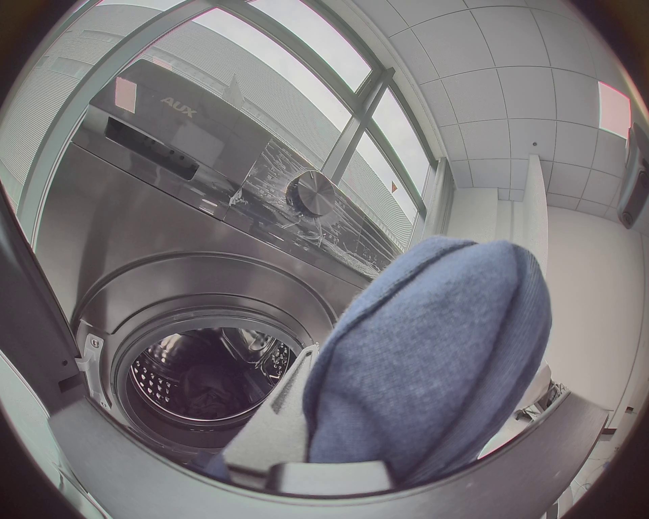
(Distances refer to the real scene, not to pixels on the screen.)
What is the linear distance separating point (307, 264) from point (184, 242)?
0.148 metres

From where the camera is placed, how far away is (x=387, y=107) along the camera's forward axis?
4.441ft

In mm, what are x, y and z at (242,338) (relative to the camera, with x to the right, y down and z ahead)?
(-260, 253, 505)

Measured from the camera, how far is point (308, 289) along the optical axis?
0.813 ft

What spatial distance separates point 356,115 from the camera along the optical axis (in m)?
1.122

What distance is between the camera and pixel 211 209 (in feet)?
0.502

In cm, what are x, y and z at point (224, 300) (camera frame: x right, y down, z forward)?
(-11.7, 4.8, 18.8)

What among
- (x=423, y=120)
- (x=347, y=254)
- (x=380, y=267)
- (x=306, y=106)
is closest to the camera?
(x=347, y=254)

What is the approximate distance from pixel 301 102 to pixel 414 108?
1.547 m

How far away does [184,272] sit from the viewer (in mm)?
154

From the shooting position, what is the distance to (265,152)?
17.4cm

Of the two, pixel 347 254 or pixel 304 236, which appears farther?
pixel 347 254

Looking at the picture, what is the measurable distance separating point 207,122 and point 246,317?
22.5 cm

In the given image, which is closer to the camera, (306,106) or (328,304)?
(328,304)

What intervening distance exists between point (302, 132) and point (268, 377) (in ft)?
4.361

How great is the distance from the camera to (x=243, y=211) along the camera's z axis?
0.171 metres

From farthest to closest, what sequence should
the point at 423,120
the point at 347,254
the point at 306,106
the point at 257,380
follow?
the point at 423,120, the point at 306,106, the point at 257,380, the point at 347,254

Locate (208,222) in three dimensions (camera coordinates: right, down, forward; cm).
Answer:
(-11.6, -3.7, 15.5)

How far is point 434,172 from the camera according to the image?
208.5 cm

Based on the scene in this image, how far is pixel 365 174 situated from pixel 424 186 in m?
1.324

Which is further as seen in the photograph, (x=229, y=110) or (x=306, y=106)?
(x=306, y=106)

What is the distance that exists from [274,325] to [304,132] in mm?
1220

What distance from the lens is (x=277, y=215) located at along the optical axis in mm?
192
